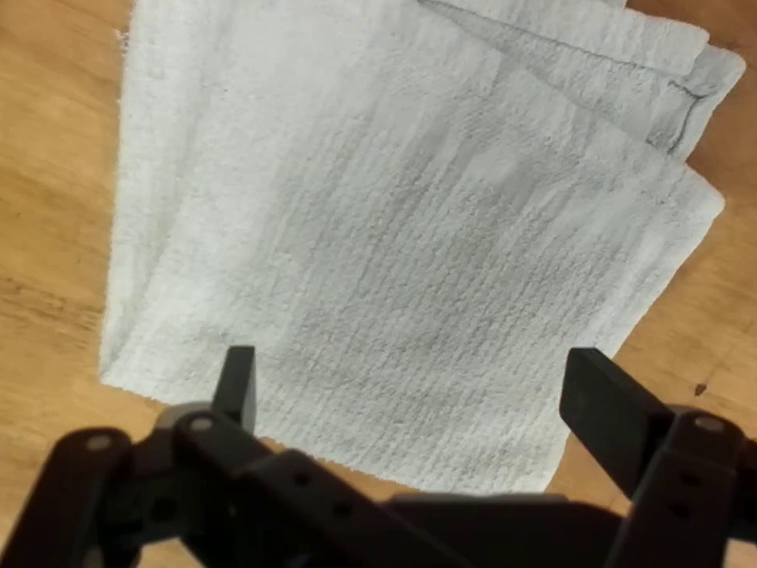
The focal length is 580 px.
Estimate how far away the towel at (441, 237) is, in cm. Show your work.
True size ≈ 23.9 cm
Edges: (115, 211), (686, 258)
Size in the image = √((686 − 115)² + (258 − 211)²) = 573 px
Distance from the camera = focal length × true size ÷ size in the image = 580 × 23.9 ÷ 573 = 24.2 cm
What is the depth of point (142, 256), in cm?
24.6
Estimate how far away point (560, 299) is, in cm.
25.4
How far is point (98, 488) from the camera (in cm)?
9.5
